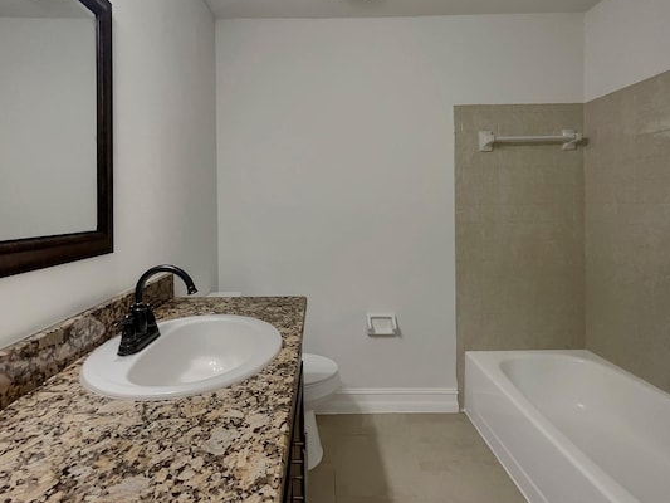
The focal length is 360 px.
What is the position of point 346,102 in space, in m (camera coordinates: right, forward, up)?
(0.07, 2.26, 0.93)

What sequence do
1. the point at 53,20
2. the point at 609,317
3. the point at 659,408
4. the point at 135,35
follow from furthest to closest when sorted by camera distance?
the point at 609,317, the point at 659,408, the point at 135,35, the point at 53,20

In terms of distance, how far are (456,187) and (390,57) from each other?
0.91m

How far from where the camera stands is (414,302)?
233 cm

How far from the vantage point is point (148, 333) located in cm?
97

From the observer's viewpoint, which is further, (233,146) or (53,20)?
(233,146)

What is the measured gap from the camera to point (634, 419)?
1879 millimetres

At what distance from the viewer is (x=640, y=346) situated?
1920 mm

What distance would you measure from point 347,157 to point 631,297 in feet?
5.72

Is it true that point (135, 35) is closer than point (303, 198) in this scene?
Yes

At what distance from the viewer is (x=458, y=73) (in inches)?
88.4

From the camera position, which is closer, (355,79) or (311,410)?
(311,410)

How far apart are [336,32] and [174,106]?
3.88ft

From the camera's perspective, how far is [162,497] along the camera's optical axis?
46 centimetres

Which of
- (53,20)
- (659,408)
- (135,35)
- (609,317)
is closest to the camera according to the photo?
(53,20)

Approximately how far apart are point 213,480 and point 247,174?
6.55 ft

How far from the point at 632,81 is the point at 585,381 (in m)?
1.68

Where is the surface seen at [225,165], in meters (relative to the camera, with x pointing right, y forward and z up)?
(-0.69, 2.27, 0.54)

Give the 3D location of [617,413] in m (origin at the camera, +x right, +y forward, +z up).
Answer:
(1.50, 1.97, -0.85)

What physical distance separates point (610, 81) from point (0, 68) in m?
2.68

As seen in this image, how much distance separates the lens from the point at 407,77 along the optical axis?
225 centimetres

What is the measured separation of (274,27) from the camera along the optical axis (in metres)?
2.23

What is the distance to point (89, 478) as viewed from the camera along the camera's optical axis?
0.50m
